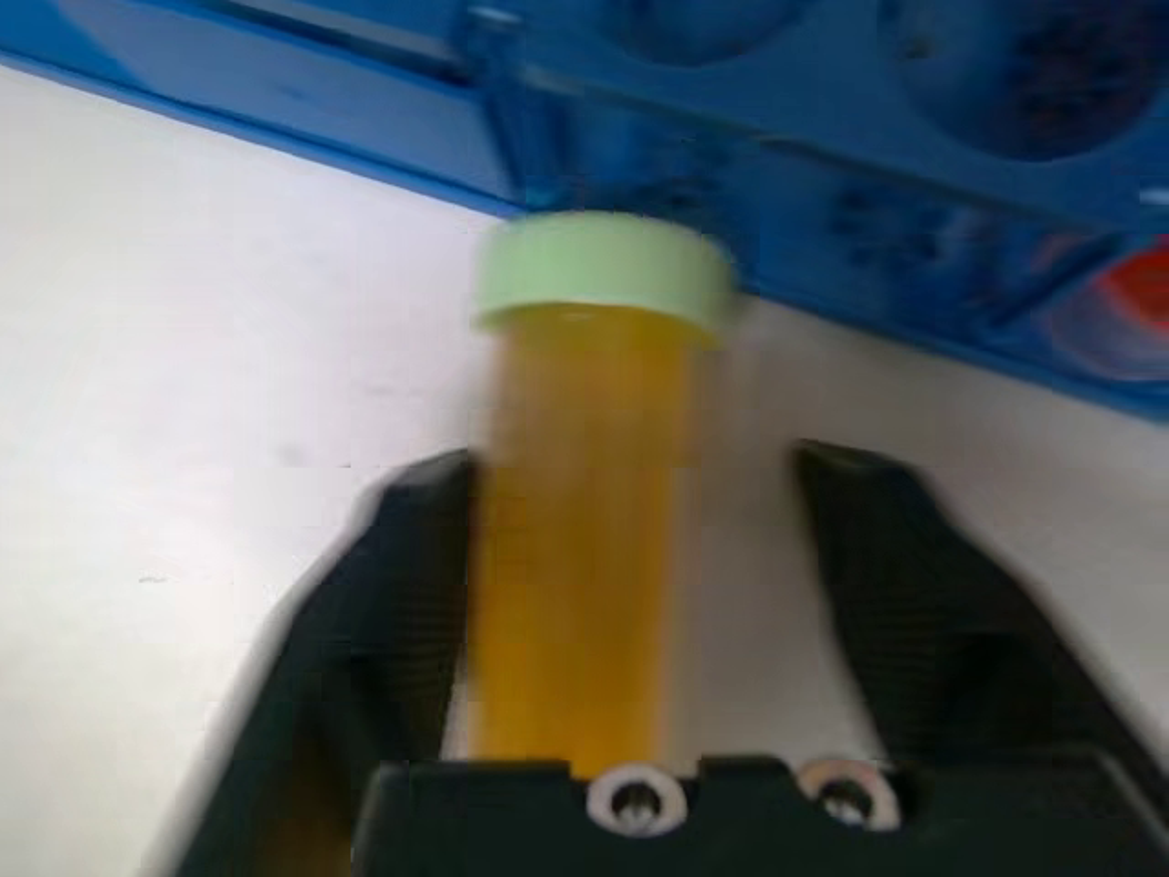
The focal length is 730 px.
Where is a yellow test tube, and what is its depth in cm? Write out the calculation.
Pixel: (603, 306)
Edge pixels: (484, 477), (679, 507)
Size in the image = √((679 − 484)² + (507 − 477)²) = 197 px
True size ≈ 2.6 cm
Depth = focal length × true size ÷ size in the image = 730 × 2.6 ÷ 197 = 9.6 cm
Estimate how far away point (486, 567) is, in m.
0.09
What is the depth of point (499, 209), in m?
0.12
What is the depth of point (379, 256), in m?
0.12
